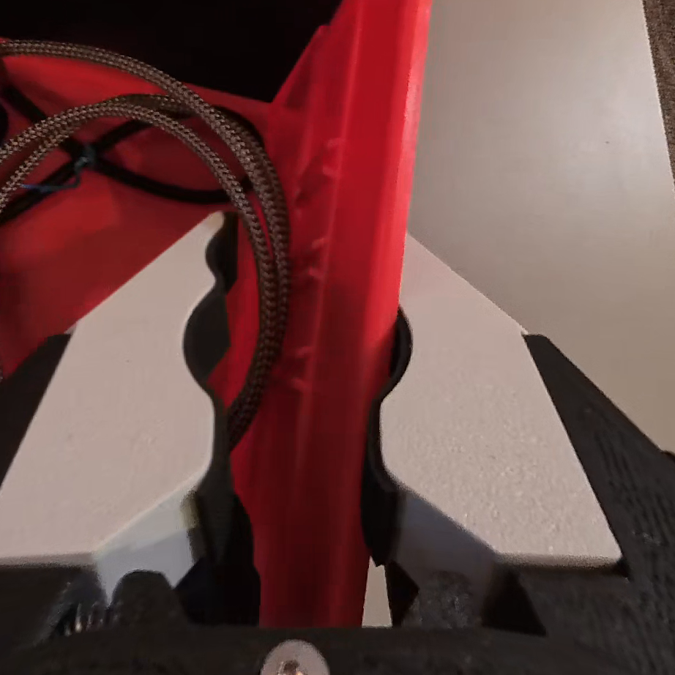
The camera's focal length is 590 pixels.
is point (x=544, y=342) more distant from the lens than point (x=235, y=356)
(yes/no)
no
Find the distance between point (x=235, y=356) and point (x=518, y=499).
11.4cm
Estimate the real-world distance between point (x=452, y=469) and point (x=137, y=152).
15.6cm
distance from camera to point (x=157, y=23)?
15.3cm
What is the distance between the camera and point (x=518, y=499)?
7.3cm
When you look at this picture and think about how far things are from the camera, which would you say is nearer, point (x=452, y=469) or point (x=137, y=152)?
point (x=452, y=469)
